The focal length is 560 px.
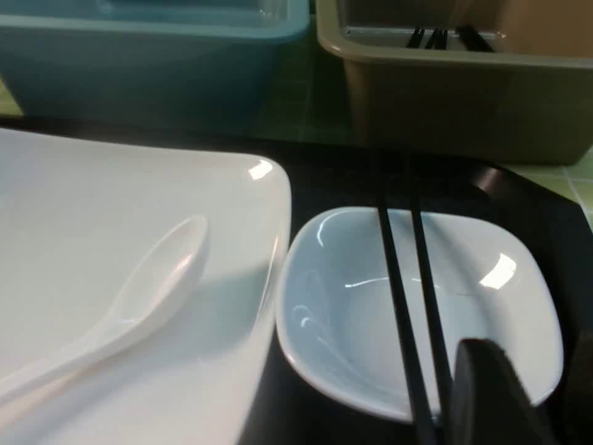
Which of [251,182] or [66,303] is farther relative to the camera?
[251,182]

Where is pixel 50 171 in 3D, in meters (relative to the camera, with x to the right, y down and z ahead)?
(-0.153, -0.032, 0.363)

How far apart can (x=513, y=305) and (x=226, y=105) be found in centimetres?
23.5

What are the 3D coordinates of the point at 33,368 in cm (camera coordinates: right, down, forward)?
(-11.9, 6.6, 26.2)

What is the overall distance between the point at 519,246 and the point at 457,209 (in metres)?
0.07

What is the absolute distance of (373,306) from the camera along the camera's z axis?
28.7 cm

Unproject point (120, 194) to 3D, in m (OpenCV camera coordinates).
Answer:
(-0.107, -0.017, 0.352)

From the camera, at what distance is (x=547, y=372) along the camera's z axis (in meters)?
0.23

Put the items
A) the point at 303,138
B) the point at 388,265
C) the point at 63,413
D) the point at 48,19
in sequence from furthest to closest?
the point at 303,138
the point at 48,19
the point at 388,265
the point at 63,413

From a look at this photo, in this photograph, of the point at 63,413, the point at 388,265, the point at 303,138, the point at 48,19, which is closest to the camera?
the point at 63,413

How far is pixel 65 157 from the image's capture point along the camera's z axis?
36.7 cm

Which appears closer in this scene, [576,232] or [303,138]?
[576,232]

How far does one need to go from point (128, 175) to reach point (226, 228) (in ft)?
0.26

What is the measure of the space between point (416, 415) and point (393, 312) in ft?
0.23

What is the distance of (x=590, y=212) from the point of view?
1.185 ft

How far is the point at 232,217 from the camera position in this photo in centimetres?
33.4

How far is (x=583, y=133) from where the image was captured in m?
0.38

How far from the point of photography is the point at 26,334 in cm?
27.7

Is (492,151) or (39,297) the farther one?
(492,151)

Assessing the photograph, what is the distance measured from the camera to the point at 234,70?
370 millimetres

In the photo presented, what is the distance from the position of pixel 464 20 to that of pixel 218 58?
0.33 m

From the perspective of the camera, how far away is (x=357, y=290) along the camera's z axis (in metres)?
0.29

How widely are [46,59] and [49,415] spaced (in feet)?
0.75
